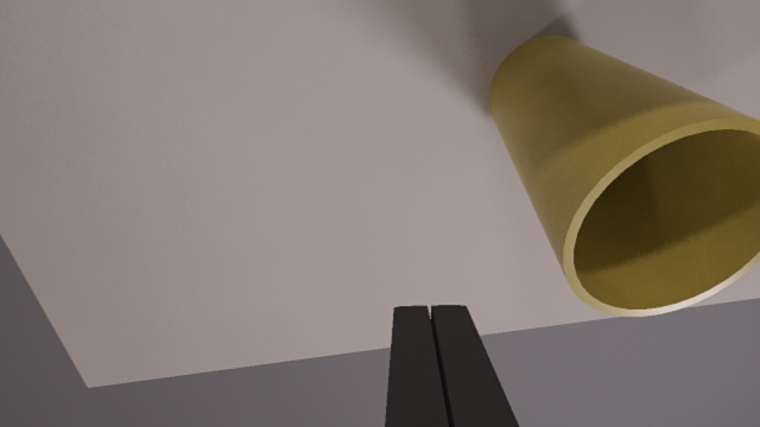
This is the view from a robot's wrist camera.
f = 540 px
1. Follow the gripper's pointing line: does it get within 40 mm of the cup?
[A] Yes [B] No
B
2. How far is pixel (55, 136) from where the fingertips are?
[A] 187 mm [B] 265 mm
A
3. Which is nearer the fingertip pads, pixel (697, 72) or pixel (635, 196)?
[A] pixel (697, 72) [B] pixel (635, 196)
B
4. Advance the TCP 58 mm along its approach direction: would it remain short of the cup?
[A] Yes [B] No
A
